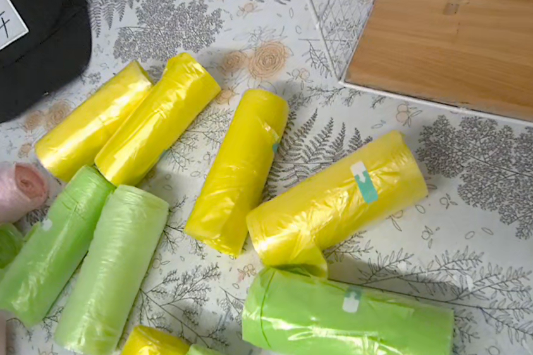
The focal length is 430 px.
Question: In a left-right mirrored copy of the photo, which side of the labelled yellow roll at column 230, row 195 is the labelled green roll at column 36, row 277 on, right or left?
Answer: right

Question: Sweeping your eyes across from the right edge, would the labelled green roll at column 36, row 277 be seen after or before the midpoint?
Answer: after

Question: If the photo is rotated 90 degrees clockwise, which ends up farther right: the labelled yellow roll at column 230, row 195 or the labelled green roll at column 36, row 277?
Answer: the labelled yellow roll

